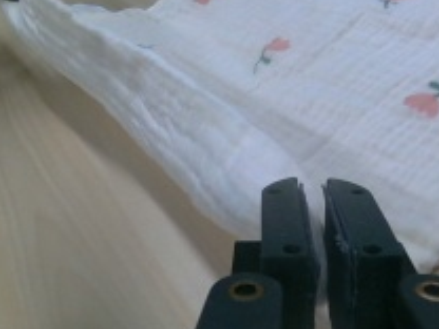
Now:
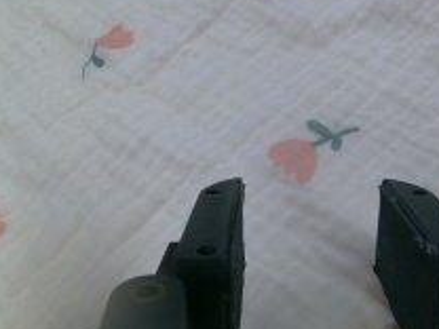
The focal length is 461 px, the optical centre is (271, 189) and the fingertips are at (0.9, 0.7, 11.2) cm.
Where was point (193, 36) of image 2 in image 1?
[335, 39]
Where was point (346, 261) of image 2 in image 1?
out of view
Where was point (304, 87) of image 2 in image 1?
[423, 63]
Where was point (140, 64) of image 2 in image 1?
[298, 59]
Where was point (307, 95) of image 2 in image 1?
[426, 68]
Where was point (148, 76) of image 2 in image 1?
[305, 66]
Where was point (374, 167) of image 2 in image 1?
out of view
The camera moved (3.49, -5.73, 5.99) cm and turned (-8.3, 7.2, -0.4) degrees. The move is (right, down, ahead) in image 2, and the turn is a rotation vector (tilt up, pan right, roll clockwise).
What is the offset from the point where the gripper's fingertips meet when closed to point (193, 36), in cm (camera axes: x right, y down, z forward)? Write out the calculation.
In image 1: (335, 39)
Lens distortion: small
With the camera's turn undone = (335, 39) rotated by (8.3, -7.2, 0.4) degrees = (280, -37)
Disparity in x = 280 - 193 = 87 px
Pixels from centre = 280 - 271 = 9 px
Depth = (focal length * move right - pixels from centre * move ahead) / disparity = (461 * 3.49 - 9 * 5.99) / 87 = (1608.89 - 53.91) / 87 = 1554.98 / 87 = 17.9 cm
Right of the camera = (x - centre x) * depth / focal length = (193 - 271) * 17.9 / 461 = -3.0 cm
Down from the camera = (y - centre y) * depth / focal length = (36 - 189) * 17.9 / 461 = -5.9 cm
Offset = (right, down, depth) - fingertips = (-3.0, -5.9, 17.9) - (0.9, 0.7, 11.2) = (-3.9, -6.6, 6.7) cm
If I closed now, would that point be between the fingertips? no
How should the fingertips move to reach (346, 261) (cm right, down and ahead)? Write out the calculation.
In image 1: out of view, so can't triangulate
Estimated depth: about 12.5 cm
Right of the camera = (x - centre x) * depth / focal length = (346 - 271) * 12.5 / 461 = 2.0 cm
Down from the camera = (y - centre y) * depth / focal length = (261 - 189) * 12.5 / 461 = 2.0 cm
Offset = (right, down, depth) - fingertips = (2.0, 2.0, 12.5) - (0.9, 0.7, 11.2) = (1.1, 1.3, 1.3) cm
If I closed now, would that point be between the fingertips? maybe
